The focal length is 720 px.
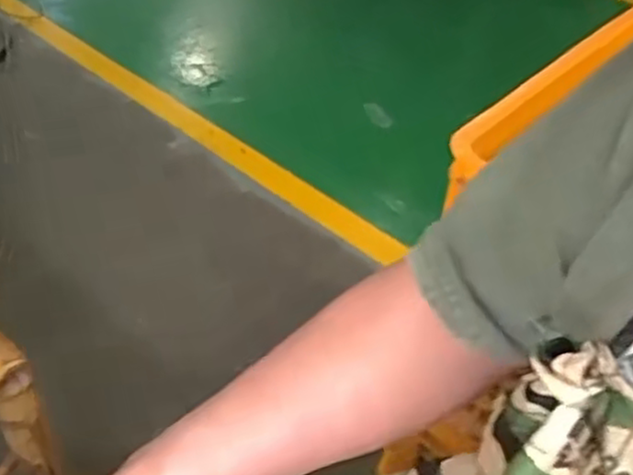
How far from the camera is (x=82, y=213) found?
2.181 metres

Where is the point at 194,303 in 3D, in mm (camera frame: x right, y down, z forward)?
(-253, 136, 1474)

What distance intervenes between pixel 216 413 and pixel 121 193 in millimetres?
1947

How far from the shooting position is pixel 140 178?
89.34 inches

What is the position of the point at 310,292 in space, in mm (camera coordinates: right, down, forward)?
(-17, 117, 1555)

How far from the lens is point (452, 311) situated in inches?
15.82

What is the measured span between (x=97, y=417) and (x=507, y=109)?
955 mm

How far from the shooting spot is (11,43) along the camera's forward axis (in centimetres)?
195.9

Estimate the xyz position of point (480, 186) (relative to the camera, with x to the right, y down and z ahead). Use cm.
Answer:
(8.2, -2.6, 38.1)

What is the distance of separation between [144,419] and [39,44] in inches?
48.70

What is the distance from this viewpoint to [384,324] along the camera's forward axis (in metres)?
0.419

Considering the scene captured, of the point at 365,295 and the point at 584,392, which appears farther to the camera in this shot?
the point at 365,295

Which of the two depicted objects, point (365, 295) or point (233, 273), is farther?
point (233, 273)

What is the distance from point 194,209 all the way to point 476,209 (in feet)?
4.234

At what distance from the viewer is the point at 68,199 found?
83.88 inches

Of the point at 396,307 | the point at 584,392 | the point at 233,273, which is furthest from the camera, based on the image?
the point at 233,273

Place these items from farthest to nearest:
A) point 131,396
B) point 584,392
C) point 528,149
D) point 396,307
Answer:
point 131,396 → point 396,307 → point 528,149 → point 584,392

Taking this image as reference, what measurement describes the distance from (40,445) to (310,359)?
0.579m

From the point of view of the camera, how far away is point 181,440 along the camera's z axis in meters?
0.387

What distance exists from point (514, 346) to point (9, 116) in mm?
1912

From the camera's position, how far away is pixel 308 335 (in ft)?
1.363

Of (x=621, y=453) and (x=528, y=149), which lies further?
(x=528, y=149)

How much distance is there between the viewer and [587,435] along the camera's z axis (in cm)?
26.0
